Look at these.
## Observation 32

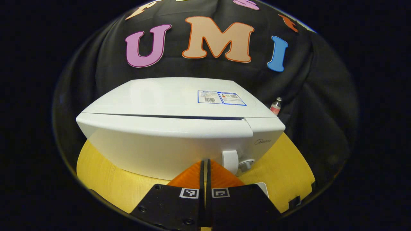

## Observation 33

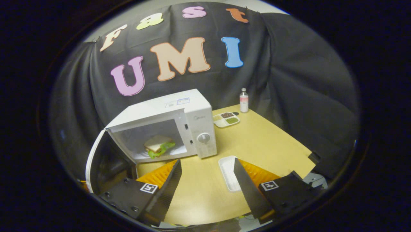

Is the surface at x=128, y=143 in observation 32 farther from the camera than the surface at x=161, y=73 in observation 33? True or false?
false

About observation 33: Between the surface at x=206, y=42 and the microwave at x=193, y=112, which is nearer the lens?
microwave at x=193, y=112

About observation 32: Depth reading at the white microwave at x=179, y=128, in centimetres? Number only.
10.6

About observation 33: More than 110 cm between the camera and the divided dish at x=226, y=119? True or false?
false

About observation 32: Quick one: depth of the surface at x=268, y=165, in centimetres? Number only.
29.2

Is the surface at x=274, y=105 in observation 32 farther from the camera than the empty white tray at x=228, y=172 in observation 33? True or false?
true

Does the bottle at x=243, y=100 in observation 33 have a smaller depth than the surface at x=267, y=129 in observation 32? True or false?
false

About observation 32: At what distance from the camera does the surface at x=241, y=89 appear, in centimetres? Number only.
24.5

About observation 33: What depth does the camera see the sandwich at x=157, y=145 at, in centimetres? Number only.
39.3

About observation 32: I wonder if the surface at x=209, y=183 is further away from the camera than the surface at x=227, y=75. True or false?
false

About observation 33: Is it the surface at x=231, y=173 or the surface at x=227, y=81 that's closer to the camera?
surface at x=231, y=173

